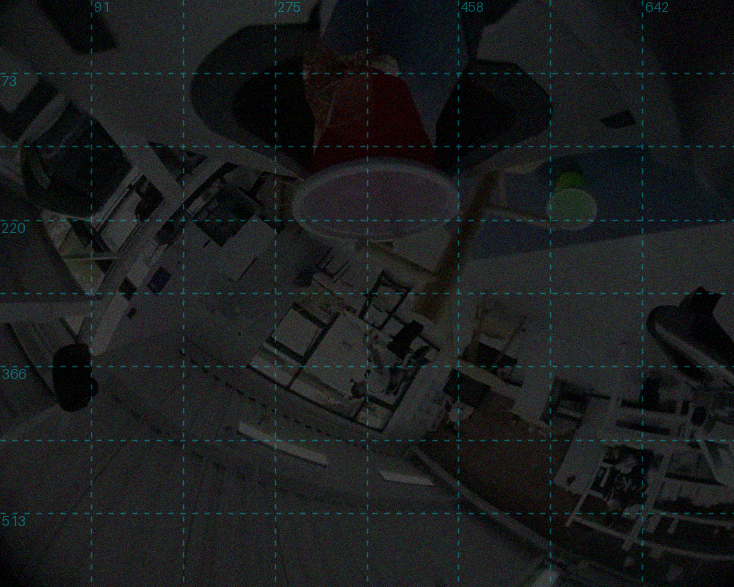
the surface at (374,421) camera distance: 4.4 metres
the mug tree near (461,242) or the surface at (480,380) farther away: the surface at (480,380)
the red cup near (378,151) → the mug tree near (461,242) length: 0.1 metres
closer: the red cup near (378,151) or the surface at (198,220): the red cup near (378,151)
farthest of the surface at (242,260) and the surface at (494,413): the surface at (494,413)
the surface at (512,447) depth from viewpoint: 3.0 metres
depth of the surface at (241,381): 3.2 metres
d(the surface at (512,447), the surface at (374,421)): 2.9 metres
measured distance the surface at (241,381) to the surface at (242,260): 2.1 metres
